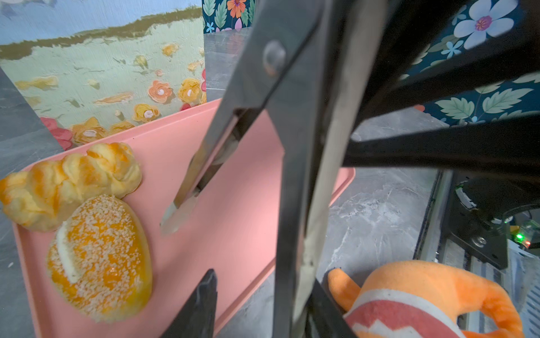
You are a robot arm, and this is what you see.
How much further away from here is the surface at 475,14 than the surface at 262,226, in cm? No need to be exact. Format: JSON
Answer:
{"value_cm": 18}
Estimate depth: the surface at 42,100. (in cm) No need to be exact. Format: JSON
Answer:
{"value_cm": 20}
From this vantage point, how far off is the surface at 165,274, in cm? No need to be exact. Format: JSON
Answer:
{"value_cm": 18}
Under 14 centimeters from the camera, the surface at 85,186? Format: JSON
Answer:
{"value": false}
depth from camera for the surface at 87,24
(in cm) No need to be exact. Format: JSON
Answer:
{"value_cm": 19}
